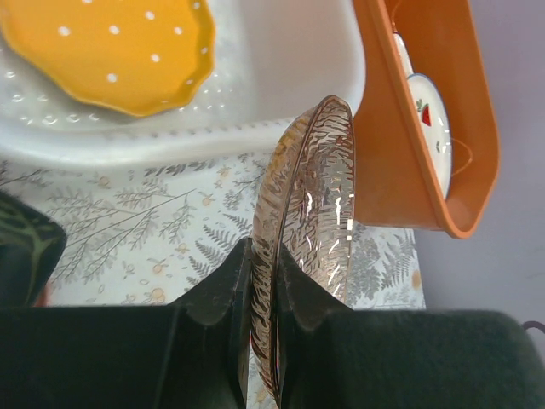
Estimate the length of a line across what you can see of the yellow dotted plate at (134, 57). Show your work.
True span ≈ 16.8 cm
Edge pixels: (25, 57), (212, 57)
Apparent span = 212 - 25 = 187 px
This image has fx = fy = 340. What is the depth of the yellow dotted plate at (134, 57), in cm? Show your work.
Distance from the camera = focal length × true span / apparent span = 340 × 16.8 / 187 = 30.5 cm
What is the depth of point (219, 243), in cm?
37.6
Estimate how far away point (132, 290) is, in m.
0.310
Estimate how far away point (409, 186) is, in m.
0.397
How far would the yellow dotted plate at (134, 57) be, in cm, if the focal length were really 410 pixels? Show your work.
Distance from the camera = focal length × true span / apparent span = 410 × 16.8 / 187 = 36.8 cm
